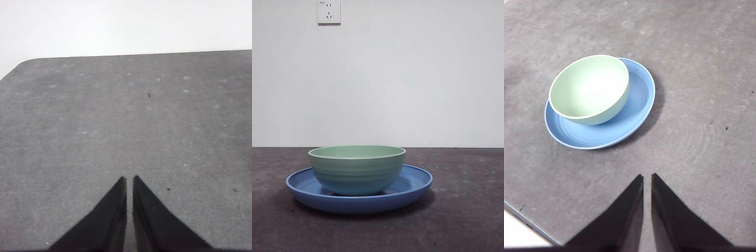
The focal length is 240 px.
- spatial distance the bowl at (590,89) to the plate at (640,100): 10.0 cm
- measured depth of the bowl at (590,89): 44.7 cm
- estimated 3D distance, point (660,108) to point (651,129): 4.3 cm
- range to the plate at (640,100): 41.6 cm
- deeper of point (715,79) and point (534,245): Point (715,79)
- more distant: point (651,129) or point (661,20): Point (661,20)
- point (536,180) depth value: 38.8 cm
- point (673,68) observed depth: 44.6 cm
